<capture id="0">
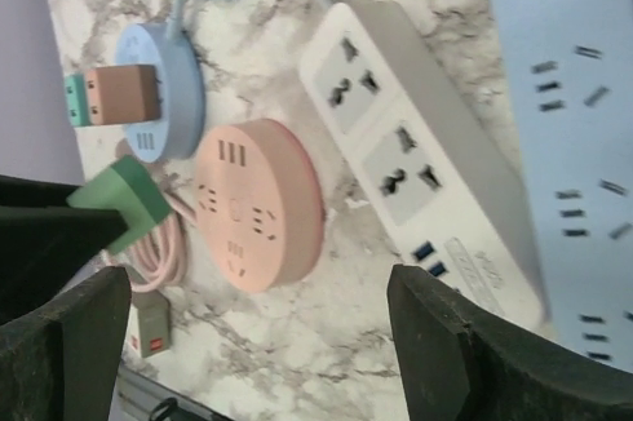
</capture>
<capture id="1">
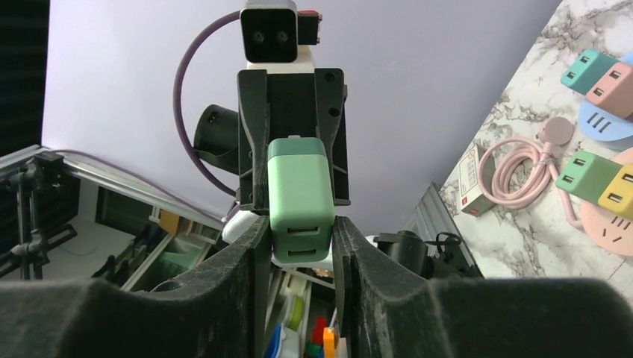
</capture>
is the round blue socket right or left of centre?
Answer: right
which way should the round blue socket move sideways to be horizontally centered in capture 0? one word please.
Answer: right
